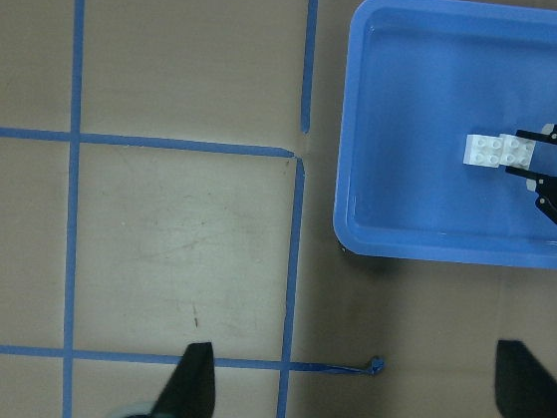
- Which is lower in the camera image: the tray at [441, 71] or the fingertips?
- In the camera image, the fingertips appear lower than the tray at [441, 71].
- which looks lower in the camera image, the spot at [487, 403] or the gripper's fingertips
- The spot at [487, 403] is lower in the camera image.
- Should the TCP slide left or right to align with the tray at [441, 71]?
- Right, no doubt.
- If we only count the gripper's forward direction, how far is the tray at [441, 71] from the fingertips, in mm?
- The tray at [441, 71] is 358 mm ahead.
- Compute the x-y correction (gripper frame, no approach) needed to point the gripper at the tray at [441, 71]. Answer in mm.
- You'd move 115 mm to the right and 136 mm up.
